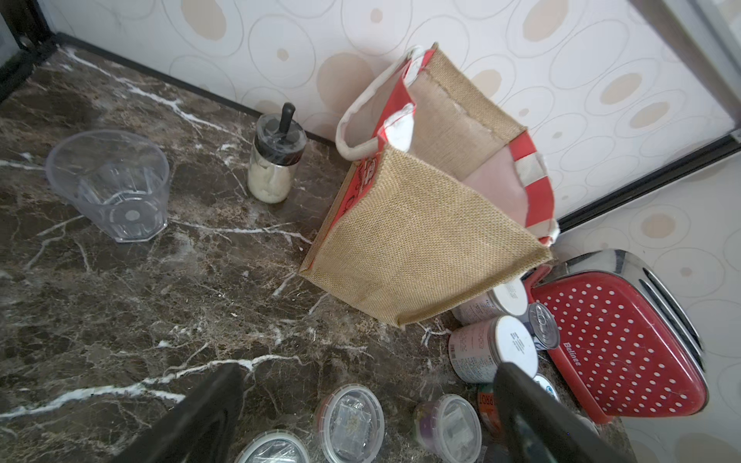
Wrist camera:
Operator: What's the approach-axis offset to the metal can @ (505, 299) from the fingertips? Tell me briefly.
Robot: Looks like 0.256 m.
Operator: How far is the white-lidded jar @ (495, 341) from my fingertips? Tell me briefly.
Robot: 0.337 m away.
Operator: What's the forward offset of the canvas bag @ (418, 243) from the fingertips along the tool axis? Tell me briefly.
Robot: 0.177 m more.
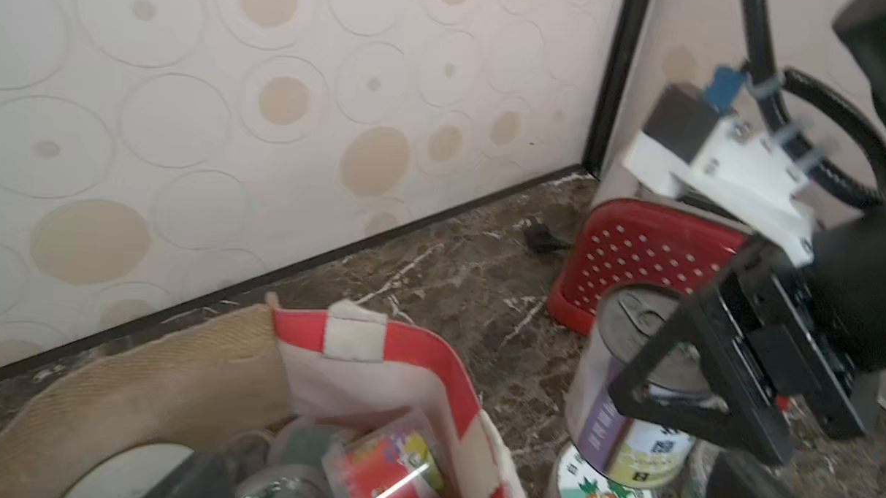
Operator: What's the approach-axis offset to the metal can @ (637, 451) from the fingertips? Tell me briefly.
Robot: Looks like 0.119 m.
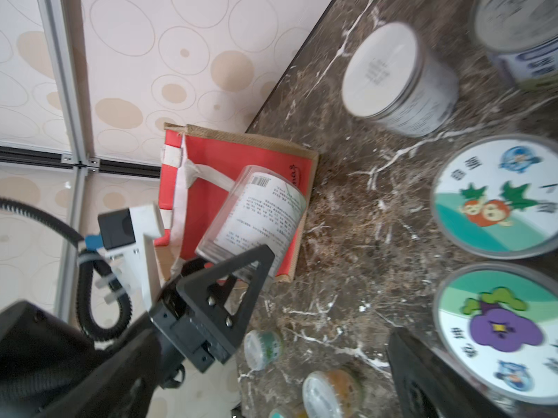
Operator: What's the approach-axis offset to the white-lidded jar @ (399, 86) from the fingertips? Tell me briefly.
Robot: Looks like 0.181 m.
